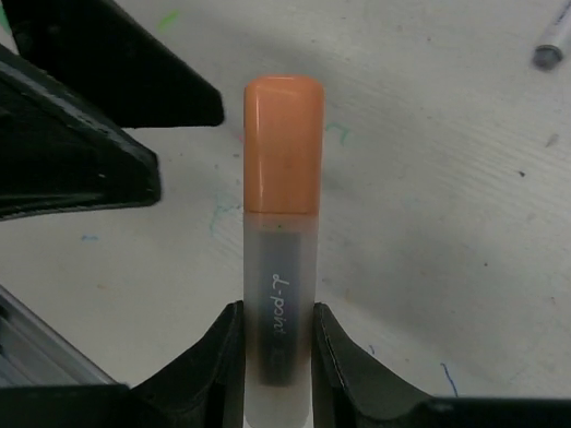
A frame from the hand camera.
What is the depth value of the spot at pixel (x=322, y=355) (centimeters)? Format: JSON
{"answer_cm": 10.0}
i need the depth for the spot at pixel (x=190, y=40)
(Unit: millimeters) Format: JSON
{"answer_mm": 281}
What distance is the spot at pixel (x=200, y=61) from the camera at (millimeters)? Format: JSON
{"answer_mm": 279}
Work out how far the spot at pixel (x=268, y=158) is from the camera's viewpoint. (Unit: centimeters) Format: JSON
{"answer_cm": 12.4}
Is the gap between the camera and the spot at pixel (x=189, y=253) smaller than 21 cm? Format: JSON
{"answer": false}
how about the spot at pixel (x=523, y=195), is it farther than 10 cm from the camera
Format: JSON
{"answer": true}
